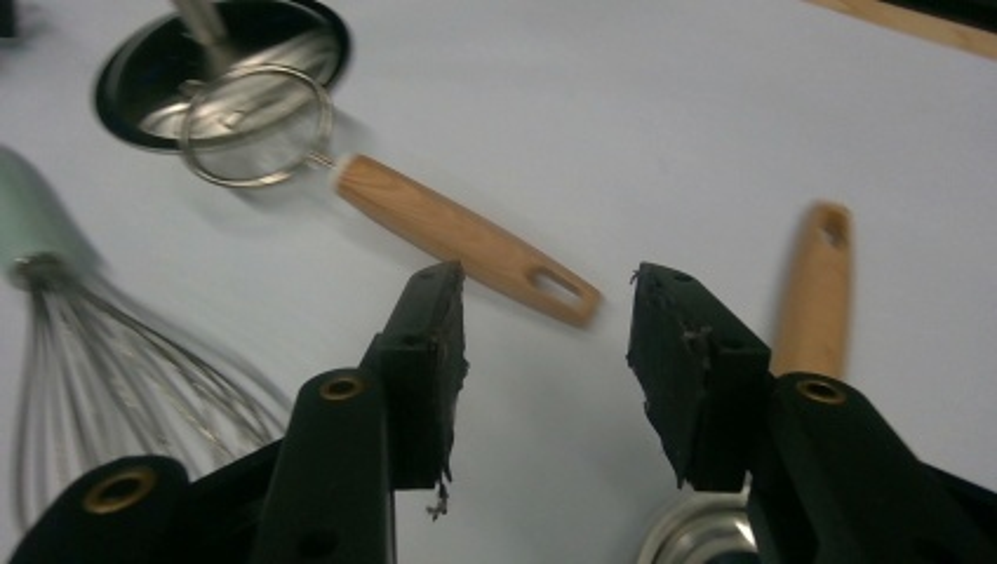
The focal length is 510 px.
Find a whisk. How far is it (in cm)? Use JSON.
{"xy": [125, 395], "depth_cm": 19.5}
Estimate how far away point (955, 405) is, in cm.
18.3
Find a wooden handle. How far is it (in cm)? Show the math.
Position in the image: (431, 219)
Endpoints: (342, 171), (592, 312)
Apparent size = sqrt((592 - 342)**2 + (312 - 171)**2) = 287 px
Physical size ~ 11.8 cm
Depth = focal length * physical size / apparent size = 510 * 11.8 / 287 = 21.0 cm
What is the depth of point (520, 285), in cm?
19.8
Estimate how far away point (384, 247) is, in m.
0.227
